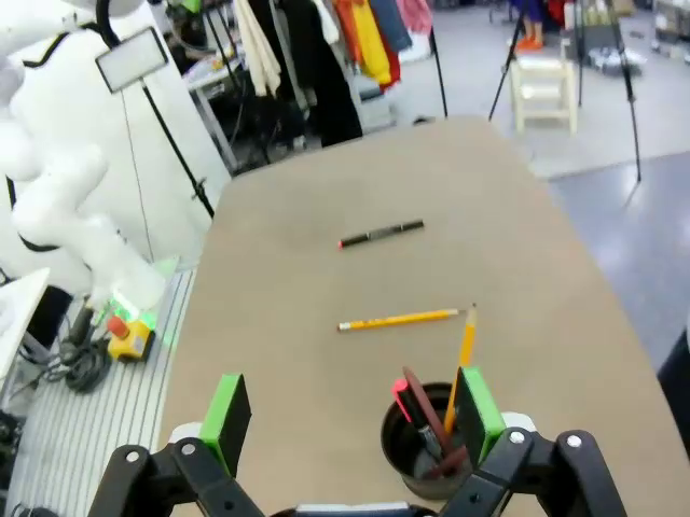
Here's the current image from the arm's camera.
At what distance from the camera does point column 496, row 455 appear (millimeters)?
I'd say 88 millimeters.
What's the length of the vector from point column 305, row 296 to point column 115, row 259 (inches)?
Approximately 18.9 inches.
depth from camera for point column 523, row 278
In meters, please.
0.463 meters.
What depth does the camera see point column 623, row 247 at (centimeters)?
I'd estimate 151.4 centimeters.
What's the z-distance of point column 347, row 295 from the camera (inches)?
I'd say 20.7 inches.
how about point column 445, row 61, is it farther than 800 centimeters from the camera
No
